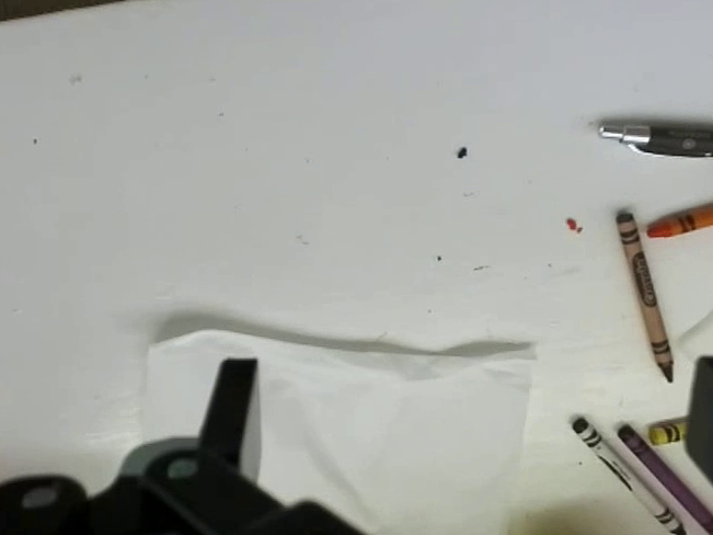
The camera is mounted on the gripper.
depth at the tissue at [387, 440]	433 millimeters.
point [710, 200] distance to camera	402 millimeters.
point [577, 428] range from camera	428 millimeters.
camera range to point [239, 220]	409 millimeters.
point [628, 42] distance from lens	387 millimeters.
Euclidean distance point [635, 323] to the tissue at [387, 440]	143 millimeters.
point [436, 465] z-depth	436 millimeters.
